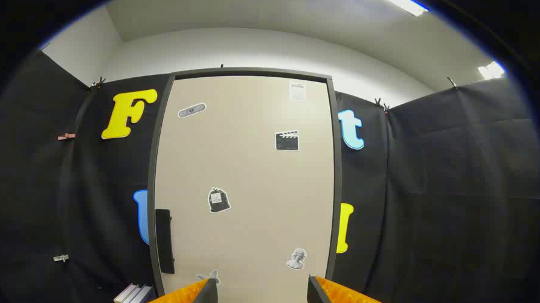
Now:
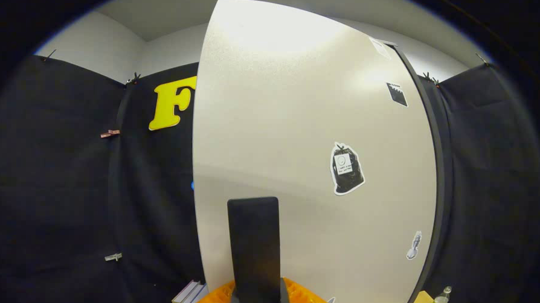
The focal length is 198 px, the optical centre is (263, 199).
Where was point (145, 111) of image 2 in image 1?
[101, 118]
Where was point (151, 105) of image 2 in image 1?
[107, 113]
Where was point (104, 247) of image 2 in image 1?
[53, 248]
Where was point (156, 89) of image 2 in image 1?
[115, 97]
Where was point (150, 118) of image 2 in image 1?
[104, 126]
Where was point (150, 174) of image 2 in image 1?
[97, 181]
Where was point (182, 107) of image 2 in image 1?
[134, 119]
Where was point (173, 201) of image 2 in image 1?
[114, 209]
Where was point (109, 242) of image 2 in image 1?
[57, 244]
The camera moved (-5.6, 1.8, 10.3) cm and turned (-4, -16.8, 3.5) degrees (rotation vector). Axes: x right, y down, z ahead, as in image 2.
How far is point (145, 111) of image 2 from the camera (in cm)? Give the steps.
Same point in image 1: (101, 118)
Lens distortion: too large to triangulate
Depth by eye ≈ 77.0 cm
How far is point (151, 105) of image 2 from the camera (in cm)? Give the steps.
Same point in image 1: (107, 113)
Lens distortion: too large to triangulate
Depth by eye ≈ 76.8 cm
